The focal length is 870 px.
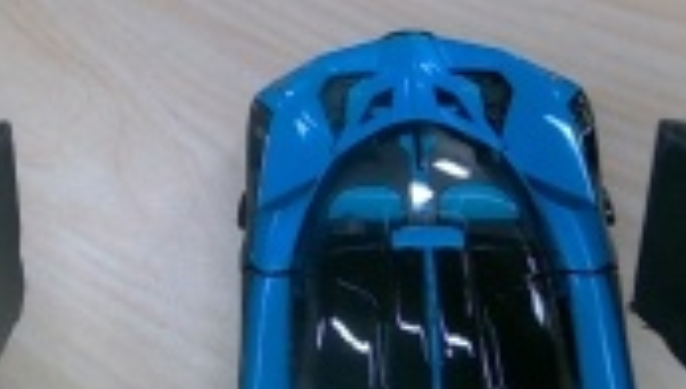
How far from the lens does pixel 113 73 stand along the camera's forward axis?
0.688 feet

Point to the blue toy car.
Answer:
[430,299]

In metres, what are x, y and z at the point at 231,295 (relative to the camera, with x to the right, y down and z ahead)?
(-0.023, 0.020, 0.177)

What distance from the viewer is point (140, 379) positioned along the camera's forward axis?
0.553 feet

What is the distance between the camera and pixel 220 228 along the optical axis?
185mm

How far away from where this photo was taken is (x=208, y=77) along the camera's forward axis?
20.7 centimetres

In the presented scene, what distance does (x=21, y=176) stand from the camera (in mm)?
195

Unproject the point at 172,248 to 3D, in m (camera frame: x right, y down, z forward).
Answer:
(-0.037, 0.011, 0.183)

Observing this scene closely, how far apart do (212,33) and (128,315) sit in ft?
0.252

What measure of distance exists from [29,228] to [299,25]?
82mm

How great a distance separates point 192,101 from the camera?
20.4cm

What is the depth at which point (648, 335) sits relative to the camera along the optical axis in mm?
168

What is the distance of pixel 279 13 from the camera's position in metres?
0.217
